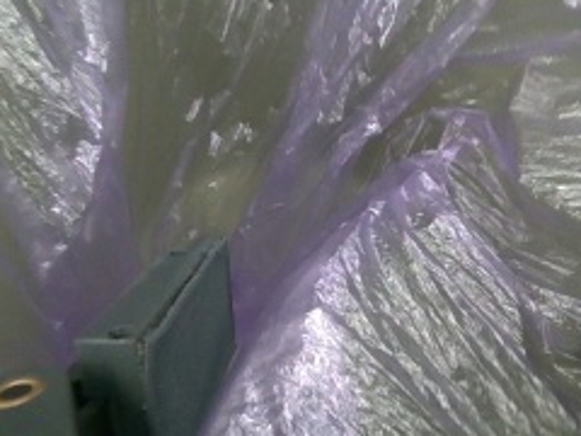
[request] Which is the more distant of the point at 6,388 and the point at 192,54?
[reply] the point at 192,54
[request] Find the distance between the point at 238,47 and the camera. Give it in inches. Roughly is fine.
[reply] 6 inches
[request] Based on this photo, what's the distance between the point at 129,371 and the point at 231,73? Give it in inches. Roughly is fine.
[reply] 4 inches
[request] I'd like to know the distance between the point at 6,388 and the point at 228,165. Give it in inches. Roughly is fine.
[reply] 4 inches
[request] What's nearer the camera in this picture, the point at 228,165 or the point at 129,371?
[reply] the point at 129,371
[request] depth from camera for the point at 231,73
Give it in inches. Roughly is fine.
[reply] 6 inches
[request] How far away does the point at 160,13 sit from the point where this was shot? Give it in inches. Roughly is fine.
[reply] 6 inches
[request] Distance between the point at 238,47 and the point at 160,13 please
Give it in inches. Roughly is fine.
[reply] 1 inch
